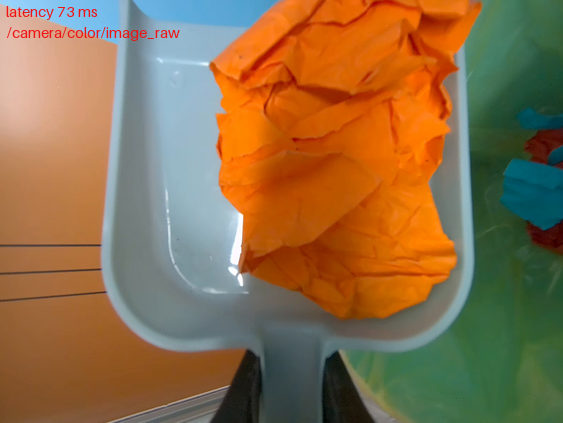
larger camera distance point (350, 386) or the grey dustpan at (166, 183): grey dustpan at (166, 183)
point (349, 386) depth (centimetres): 7.2
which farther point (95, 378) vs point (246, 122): point (95, 378)
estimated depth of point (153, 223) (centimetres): 10.4
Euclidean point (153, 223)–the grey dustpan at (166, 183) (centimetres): 1.7
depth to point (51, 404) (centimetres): 39.9
